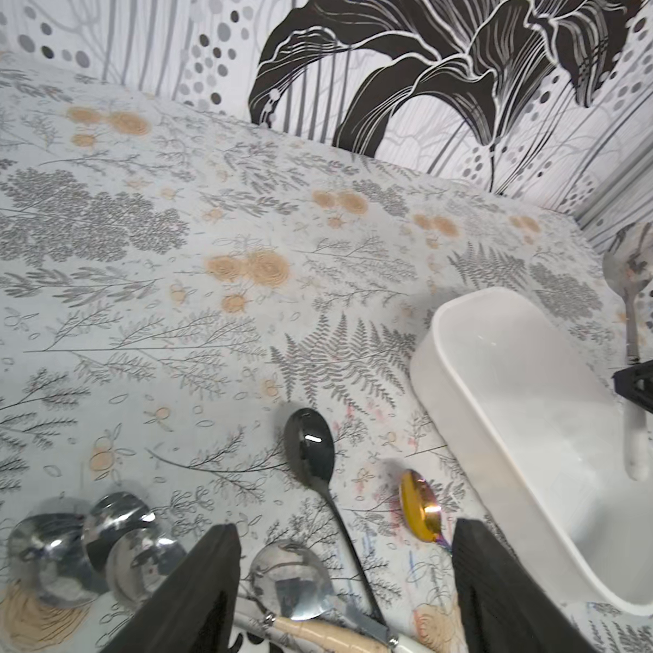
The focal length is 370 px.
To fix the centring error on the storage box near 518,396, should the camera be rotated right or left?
right
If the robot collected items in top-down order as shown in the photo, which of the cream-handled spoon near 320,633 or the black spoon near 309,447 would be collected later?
the cream-handled spoon
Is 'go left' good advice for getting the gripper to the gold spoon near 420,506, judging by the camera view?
no
